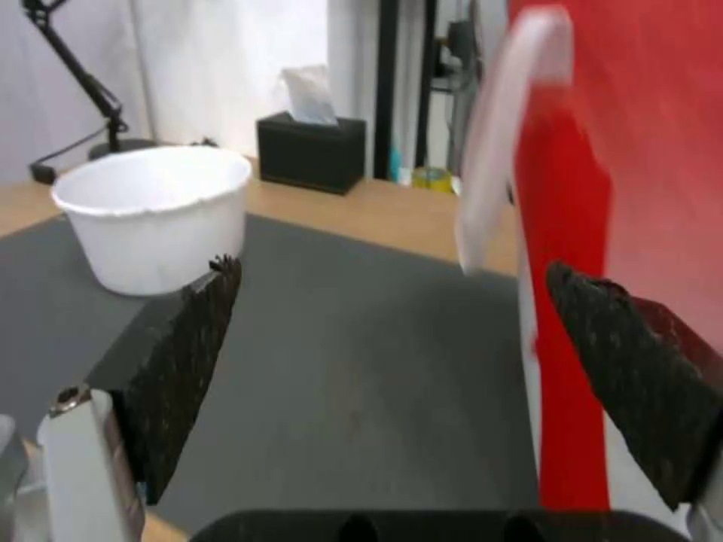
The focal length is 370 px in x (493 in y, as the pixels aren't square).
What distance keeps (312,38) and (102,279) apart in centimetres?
54.7

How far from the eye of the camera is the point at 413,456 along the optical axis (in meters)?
0.307

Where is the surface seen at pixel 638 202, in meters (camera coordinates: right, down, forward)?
(0.117, -0.022, 0.155)

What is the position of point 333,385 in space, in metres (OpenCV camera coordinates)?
(-0.030, 0.085, 0.363)

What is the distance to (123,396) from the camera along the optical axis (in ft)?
0.232

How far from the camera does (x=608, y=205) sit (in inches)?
6.49

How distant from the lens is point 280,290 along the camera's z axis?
479 mm

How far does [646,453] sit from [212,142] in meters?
0.995

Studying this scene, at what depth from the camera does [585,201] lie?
17.3 cm

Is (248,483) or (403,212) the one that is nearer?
(248,483)

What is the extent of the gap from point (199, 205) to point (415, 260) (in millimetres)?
296

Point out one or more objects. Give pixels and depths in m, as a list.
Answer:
- bowl [155, 214]: 0.402 m

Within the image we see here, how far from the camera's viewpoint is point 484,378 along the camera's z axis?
1.230ft

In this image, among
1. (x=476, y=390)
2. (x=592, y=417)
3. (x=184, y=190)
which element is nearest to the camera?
(x=592, y=417)

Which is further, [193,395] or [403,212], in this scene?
[403,212]

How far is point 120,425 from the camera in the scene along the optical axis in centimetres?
7.2

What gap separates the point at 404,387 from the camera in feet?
1.192

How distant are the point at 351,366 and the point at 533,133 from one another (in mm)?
249
